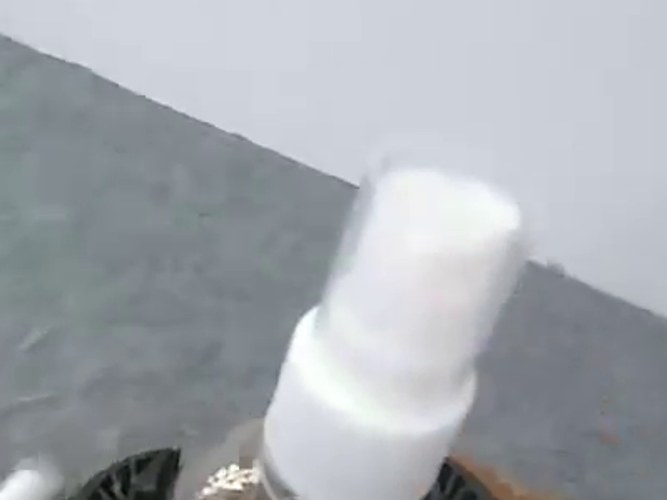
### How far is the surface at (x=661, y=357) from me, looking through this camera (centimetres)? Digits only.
47.7

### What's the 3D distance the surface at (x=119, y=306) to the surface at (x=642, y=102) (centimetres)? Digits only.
32.6

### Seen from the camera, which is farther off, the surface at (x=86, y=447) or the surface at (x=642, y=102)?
surface at (x=642, y=102)

